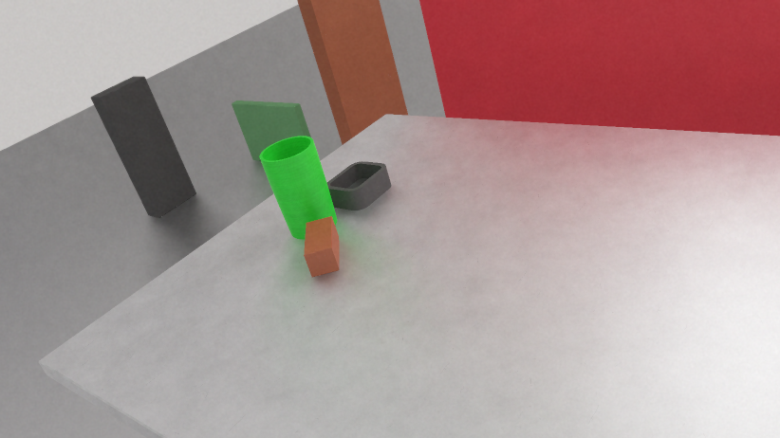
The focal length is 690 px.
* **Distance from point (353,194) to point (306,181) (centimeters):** 10.3
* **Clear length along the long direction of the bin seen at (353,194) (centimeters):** 7.9
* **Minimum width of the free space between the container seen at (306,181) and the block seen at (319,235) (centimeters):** 1.7
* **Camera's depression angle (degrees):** 29
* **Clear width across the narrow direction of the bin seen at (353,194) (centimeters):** 6.2
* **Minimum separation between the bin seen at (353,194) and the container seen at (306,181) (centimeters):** 1.7
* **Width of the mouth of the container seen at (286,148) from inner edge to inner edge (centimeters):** 7.7
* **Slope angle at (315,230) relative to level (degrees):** 0
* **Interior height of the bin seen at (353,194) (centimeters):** 2.9
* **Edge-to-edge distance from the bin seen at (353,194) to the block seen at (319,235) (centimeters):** 7.9
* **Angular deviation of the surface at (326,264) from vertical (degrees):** 0
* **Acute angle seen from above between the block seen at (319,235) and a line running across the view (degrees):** 86
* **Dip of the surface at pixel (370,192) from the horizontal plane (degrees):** 90
